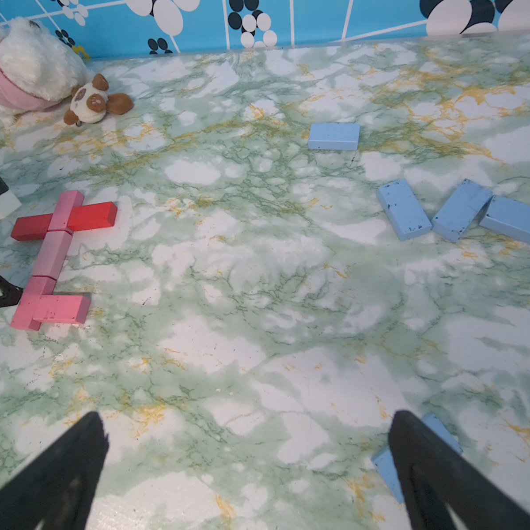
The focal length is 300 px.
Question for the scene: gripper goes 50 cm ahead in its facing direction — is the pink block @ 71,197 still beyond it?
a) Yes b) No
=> b
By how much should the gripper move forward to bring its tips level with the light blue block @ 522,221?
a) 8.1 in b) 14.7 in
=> a
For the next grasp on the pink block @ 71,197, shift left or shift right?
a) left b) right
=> a
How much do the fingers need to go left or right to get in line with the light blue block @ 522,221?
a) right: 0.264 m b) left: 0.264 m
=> a
